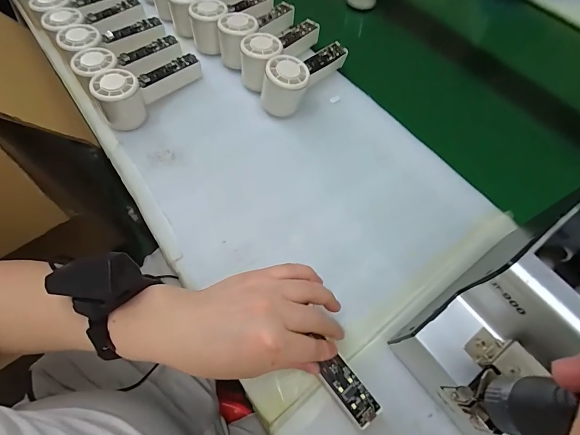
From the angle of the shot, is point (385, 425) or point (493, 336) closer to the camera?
point (493, 336)

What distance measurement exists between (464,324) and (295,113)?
340 mm

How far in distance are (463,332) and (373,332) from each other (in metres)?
0.09

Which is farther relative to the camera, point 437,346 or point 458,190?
point 458,190

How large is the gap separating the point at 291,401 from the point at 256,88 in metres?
0.40

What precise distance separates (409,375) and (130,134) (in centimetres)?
45.2

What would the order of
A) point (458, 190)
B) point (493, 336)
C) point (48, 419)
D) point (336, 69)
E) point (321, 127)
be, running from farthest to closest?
point (336, 69) > point (321, 127) > point (458, 190) > point (48, 419) > point (493, 336)

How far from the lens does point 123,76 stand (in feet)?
1.43

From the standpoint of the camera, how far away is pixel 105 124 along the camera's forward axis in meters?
0.47

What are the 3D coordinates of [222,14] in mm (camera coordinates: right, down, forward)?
(-100, -300, 496)

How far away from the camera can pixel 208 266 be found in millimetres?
379

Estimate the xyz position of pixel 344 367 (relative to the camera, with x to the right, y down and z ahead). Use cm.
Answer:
(4.8, 13.0, 29.2)

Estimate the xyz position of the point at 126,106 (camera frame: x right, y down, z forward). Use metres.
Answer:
(-0.211, -0.143, 0.433)

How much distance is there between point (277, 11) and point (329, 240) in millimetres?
408

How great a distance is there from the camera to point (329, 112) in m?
0.48

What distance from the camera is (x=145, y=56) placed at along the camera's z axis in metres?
0.49

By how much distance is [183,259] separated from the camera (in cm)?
37.7

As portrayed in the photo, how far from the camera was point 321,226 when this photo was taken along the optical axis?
40.0cm

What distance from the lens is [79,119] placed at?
0.66 m

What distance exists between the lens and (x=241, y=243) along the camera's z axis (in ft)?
1.27

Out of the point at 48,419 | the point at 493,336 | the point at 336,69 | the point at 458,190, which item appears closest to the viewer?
the point at 493,336

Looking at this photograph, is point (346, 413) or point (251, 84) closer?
point (346, 413)

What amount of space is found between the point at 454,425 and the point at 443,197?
0.795 feet
